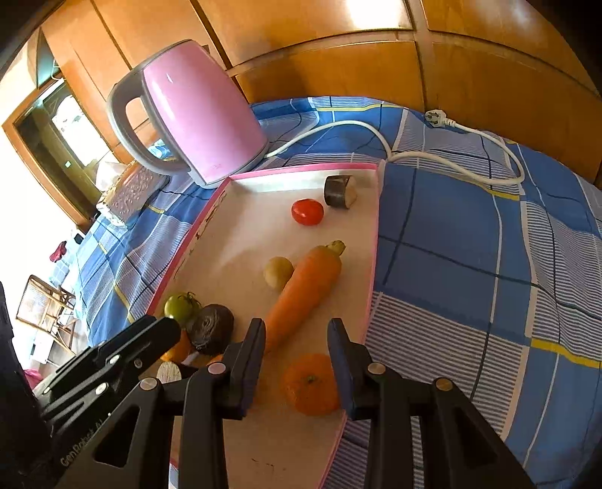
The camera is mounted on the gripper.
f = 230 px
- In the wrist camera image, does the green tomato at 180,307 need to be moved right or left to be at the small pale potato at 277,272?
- Right
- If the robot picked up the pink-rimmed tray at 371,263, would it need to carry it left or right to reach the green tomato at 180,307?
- Left
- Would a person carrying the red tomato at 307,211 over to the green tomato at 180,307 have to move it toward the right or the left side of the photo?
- Left
